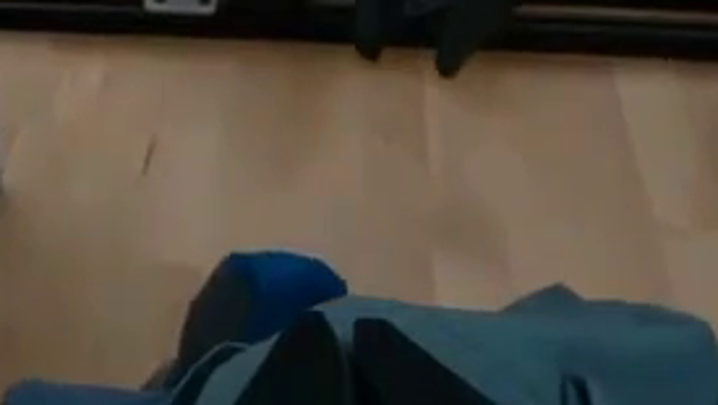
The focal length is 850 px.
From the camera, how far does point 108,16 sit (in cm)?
58.1

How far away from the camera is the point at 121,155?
1.686ft

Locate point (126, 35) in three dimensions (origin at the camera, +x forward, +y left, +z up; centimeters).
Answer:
(58.8, 16.6, 11.9)

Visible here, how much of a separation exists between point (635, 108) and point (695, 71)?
0.201 feet

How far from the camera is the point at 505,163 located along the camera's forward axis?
52.8cm

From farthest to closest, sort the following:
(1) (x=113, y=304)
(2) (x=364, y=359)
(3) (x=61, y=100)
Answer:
(3) (x=61, y=100)
(1) (x=113, y=304)
(2) (x=364, y=359)

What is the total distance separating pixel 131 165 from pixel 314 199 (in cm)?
11.5

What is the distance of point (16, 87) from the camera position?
1.795 ft

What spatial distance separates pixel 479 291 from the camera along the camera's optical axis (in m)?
0.466

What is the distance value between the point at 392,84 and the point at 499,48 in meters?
0.085

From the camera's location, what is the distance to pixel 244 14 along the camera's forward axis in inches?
22.90

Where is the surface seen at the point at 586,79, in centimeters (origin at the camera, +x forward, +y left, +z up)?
(58.3, -15.0, 8.2)

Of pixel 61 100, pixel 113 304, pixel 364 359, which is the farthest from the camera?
pixel 61 100

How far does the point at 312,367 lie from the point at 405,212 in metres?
0.411

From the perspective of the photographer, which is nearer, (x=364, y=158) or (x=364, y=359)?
(x=364, y=359)

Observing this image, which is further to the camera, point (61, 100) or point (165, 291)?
point (61, 100)

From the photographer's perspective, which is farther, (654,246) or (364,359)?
(654,246)

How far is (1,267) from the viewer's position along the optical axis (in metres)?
0.453

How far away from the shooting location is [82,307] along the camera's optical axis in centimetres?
44.1

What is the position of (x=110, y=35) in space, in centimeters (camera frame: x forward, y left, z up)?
(58.8, 17.7, 11.9)

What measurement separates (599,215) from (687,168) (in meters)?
0.074

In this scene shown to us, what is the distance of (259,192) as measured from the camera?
1.646 feet

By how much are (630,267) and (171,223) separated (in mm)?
259
